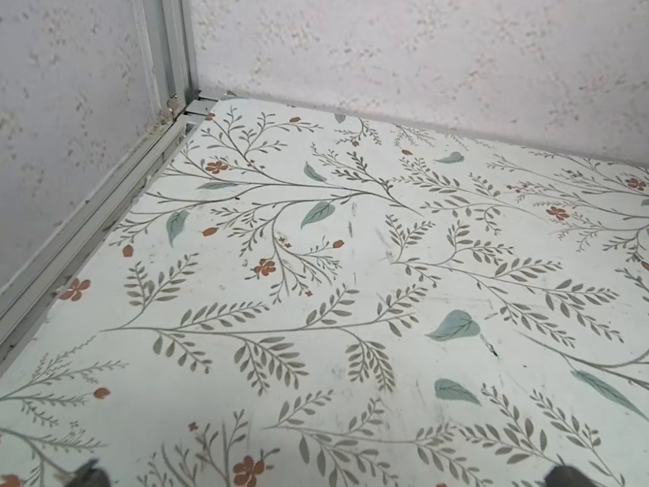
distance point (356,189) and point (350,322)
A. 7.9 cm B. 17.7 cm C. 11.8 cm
C. 11.8 cm
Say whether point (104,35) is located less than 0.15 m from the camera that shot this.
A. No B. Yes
A. No
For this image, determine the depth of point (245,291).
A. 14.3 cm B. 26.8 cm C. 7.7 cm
B. 26.8 cm
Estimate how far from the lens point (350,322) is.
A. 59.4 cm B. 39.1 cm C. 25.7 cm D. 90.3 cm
C. 25.7 cm
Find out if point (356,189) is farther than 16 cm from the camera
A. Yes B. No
A. Yes
